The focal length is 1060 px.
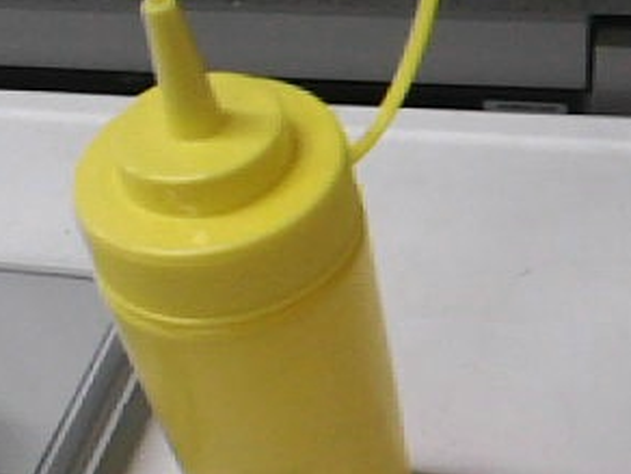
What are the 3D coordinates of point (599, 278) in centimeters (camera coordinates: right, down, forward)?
(11.0, 1.6, 40.7)

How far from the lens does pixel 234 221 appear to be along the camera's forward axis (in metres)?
0.211

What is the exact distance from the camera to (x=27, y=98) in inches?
21.81

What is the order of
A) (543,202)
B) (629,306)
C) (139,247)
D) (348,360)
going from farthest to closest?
1. (543,202)
2. (629,306)
3. (348,360)
4. (139,247)

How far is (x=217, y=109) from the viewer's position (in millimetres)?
216

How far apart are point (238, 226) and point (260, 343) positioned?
0.091ft

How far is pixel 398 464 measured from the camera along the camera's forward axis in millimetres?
289

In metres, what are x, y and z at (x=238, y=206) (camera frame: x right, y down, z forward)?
(-0.015, -0.006, 0.213)

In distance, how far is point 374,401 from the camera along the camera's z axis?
0.258 m

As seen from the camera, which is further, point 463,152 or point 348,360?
point 463,152

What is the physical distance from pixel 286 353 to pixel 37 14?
0.356 metres

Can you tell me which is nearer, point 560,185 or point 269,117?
point 269,117

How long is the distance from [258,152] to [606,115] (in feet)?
1.039

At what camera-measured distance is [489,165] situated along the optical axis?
18.27 inches

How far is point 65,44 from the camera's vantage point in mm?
541

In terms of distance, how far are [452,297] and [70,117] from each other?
0.753 ft

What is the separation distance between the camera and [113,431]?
387 mm

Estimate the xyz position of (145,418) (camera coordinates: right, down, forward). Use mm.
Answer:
(-62, 66, 390)

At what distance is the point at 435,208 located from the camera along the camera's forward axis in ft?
1.475

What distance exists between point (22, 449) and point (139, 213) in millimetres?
157

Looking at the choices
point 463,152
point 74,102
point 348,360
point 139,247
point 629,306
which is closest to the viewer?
point 139,247

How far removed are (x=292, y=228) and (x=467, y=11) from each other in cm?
28.7

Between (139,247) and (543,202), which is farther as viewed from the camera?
(543,202)
